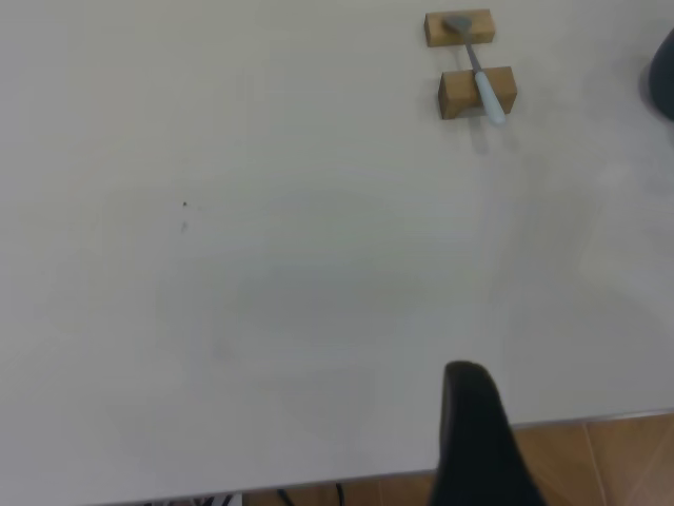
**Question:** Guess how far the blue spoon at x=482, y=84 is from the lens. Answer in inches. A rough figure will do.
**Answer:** 20 in from the camera.

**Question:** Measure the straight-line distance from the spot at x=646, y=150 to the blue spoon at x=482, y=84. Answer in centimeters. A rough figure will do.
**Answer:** Looks like 14 cm.

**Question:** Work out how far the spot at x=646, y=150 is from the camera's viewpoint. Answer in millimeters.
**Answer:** Somewhere near 524 mm.

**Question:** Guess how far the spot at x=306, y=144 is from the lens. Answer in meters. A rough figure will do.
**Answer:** That's 0.53 m.

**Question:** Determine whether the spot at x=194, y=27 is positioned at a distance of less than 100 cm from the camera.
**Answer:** yes

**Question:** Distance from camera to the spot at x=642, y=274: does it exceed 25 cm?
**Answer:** yes

